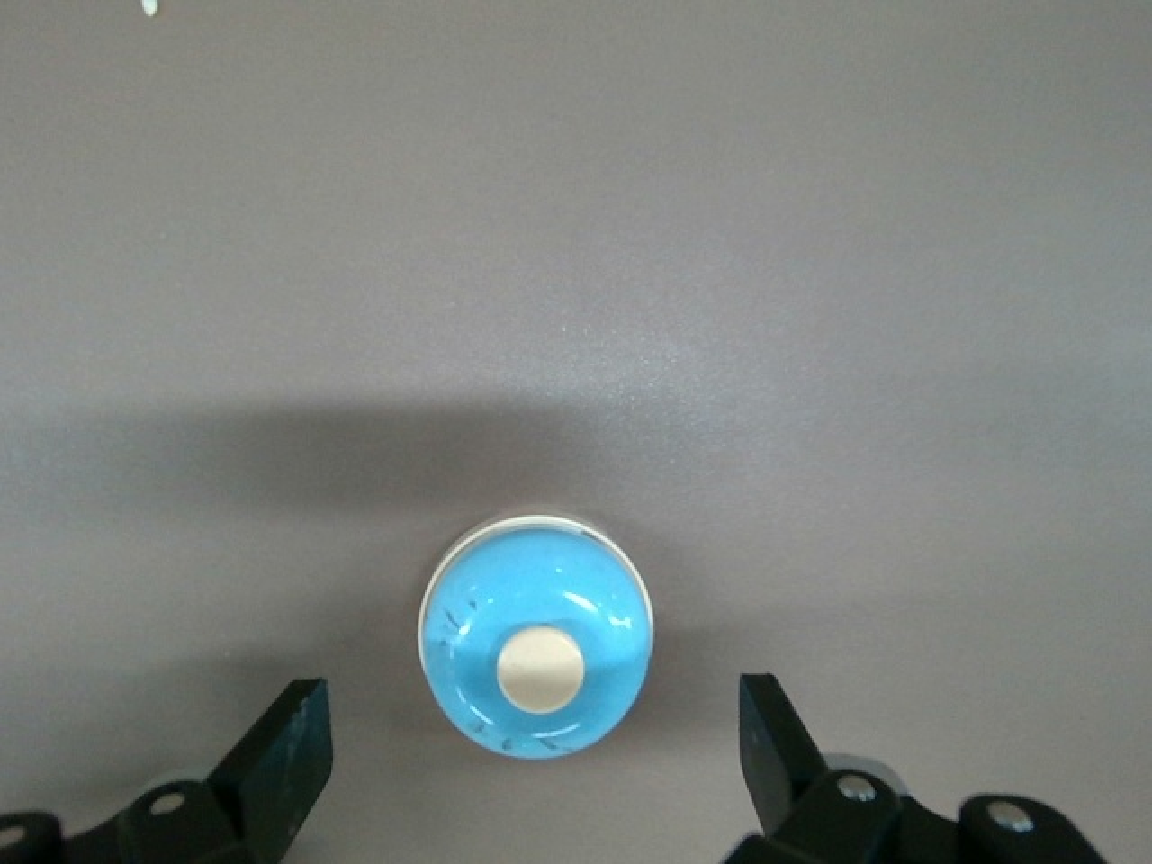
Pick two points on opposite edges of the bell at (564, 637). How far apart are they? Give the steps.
Physical size ≈ 5.9 cm
Edges: (418, 637), (652, 637)
Size in the image = 652 - 418 = 234 px
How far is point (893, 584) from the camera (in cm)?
20.7
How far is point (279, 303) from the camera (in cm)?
19.2
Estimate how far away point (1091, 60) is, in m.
0.21
